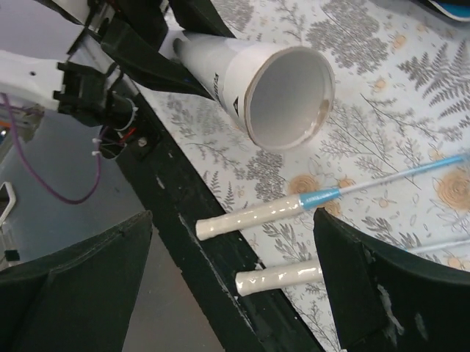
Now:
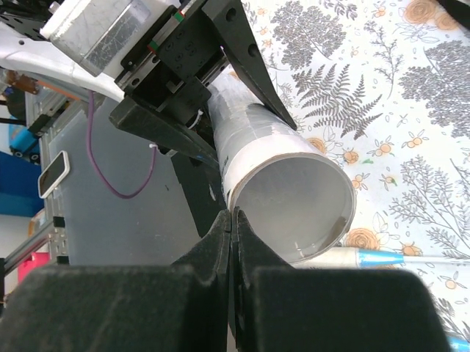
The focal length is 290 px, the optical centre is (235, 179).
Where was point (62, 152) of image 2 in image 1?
[4, 183]
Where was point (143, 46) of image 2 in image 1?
moved
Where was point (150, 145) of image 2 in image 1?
[93, 152]
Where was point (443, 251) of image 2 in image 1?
[372, 175]
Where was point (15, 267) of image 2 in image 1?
out of view
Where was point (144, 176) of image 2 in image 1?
[92, 185]
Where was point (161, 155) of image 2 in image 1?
[106, 160]
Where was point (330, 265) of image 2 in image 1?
[277, 216]
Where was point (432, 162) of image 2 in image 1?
[346, 100]
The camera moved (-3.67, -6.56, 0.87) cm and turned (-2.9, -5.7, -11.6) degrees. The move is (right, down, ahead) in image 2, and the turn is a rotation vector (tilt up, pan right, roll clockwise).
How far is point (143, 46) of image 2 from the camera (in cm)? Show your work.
In image 1: it moved, so can't triangulate
Depth ≈ 18.0 cm
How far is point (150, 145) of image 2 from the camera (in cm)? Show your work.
In image 1: (93, 152)
Lens distortion: small
Without the rotation = (93, 152) rotated by (2.9, 5.7, 11.6) degrees = (135, 114)
Disparity in y = 114 - 145 = -31 px
Pixels from centre = 114 - 179 = -65 px
Depth = (focal length · move down - pixels from centre · move ahead) / disparity = (290 · (-6.56) - (-65) · 0.87) / (-31) = (-1902.4 - (-56.55)) / (-31) = -1845.85 / (-31) = 59.5 cm
